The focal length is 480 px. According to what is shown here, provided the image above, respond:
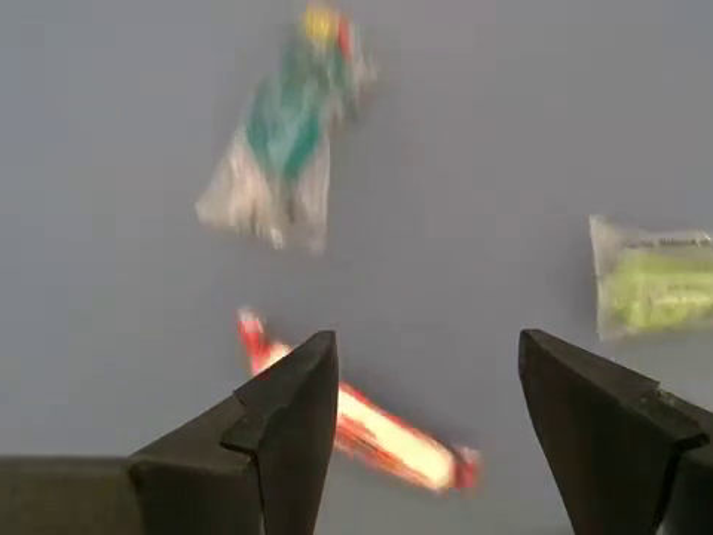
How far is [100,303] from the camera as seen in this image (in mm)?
138

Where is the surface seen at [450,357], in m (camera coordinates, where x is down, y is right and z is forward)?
(0.028, 0.029, 0.148)

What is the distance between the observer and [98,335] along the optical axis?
0.138 metres

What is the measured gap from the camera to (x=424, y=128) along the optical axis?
0.148 metres

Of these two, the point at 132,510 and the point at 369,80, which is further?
the point at 369,80

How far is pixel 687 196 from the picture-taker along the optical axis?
6.16 inches

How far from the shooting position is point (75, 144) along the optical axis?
0.453 feet

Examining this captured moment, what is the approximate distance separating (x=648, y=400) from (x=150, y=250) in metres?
0.126

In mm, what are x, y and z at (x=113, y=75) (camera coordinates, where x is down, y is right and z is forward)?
(-54, -69, 139)

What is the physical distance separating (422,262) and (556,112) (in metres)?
0.066

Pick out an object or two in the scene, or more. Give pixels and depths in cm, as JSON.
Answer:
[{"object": "pink-white stick", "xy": [357, 431], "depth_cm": 13.7}]

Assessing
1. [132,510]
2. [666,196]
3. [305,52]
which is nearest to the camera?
[132,510]

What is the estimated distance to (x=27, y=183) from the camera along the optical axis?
137 millimetres

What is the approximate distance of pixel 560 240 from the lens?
0.152m

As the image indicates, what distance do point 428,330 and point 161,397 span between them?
0.262 ft

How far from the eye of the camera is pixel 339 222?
0.145 m

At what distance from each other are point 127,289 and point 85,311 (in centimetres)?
1.3

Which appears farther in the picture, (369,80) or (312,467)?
(369,80)
